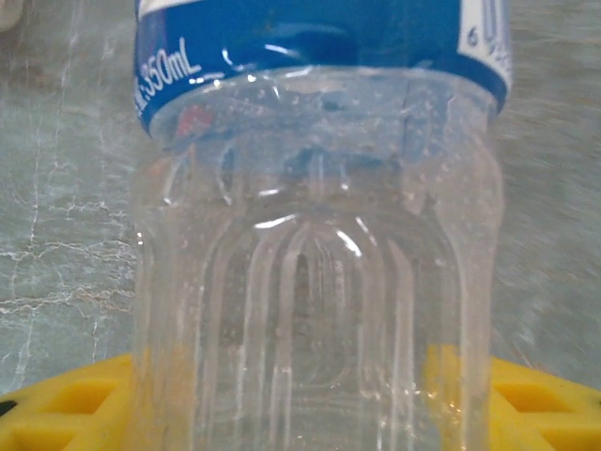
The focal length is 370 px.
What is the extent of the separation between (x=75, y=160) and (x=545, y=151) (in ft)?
0.698

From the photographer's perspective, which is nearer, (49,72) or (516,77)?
(49,72)

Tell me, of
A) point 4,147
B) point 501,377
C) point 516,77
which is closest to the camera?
point 501,377

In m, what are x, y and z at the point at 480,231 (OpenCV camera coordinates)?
(0.082, 0.004, 0.169)

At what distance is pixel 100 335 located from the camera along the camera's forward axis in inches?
5.48

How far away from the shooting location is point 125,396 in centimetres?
6.6

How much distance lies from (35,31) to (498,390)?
17.9 cm

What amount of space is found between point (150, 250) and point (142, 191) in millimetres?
23

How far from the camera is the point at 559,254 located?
0.614ft

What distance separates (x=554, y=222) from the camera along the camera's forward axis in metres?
0.186

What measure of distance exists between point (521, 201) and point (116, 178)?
0.605 ft

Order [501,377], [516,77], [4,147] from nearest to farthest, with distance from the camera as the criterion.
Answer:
1. [501,377]
2. [4,147]
3. [516,77]

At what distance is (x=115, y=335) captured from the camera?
0.461 feet

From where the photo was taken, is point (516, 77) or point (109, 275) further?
point (516, 77)

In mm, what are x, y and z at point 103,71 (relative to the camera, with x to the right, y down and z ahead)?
(-76, -57, 137)

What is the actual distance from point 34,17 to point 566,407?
0.191 meters

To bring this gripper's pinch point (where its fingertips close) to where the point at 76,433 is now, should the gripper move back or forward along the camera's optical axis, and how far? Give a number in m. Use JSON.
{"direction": "back", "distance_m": 0.038}

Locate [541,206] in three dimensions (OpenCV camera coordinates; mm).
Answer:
(120, -8, 184)

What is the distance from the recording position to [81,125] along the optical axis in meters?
0.136

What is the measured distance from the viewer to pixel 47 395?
6.7 centimetres

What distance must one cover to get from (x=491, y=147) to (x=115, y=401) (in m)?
0.179

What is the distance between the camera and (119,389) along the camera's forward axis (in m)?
0.068

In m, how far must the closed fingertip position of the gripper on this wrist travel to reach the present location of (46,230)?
0.109

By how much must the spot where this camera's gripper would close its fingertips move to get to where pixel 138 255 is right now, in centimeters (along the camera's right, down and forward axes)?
(-6.4, -2.3, 4.8)

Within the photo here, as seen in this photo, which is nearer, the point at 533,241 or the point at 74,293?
the point at 74,293

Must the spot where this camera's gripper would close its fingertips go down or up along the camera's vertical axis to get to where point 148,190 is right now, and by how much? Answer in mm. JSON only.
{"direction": "up", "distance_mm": 47}

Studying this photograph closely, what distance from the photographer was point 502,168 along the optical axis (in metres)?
0.178
